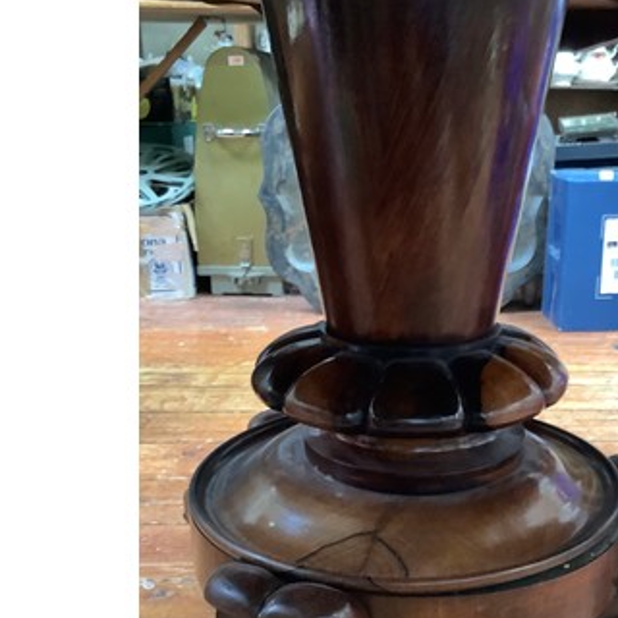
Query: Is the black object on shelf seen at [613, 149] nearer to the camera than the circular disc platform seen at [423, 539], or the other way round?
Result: circular disc platform
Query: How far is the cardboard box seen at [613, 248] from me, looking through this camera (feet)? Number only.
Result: 10.1
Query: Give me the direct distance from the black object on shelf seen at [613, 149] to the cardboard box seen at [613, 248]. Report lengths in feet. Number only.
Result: 1.0
